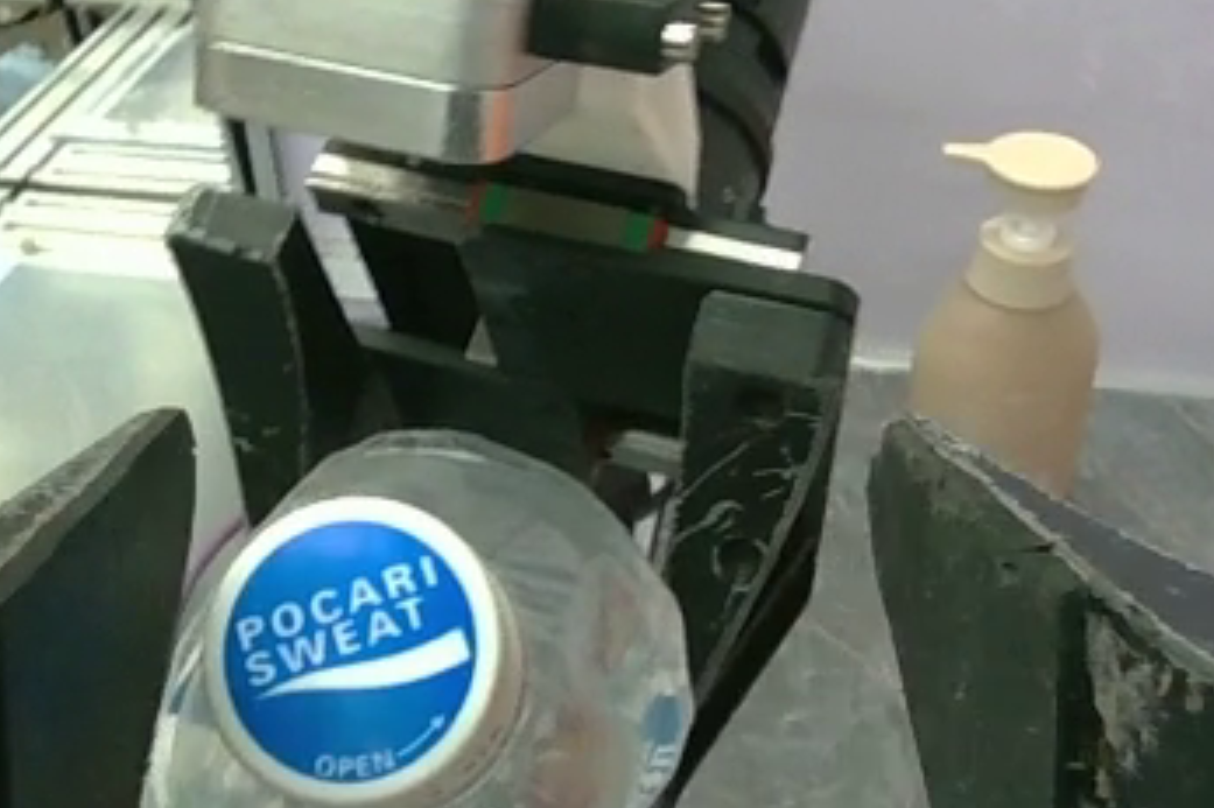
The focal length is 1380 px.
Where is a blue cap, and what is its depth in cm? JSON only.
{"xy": [358, 652], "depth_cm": 13.4}
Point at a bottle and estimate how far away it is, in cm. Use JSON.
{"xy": [1012, 337], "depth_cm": 62.2}
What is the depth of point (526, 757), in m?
0.160
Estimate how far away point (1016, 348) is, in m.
0.624
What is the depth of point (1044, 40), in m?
0.750
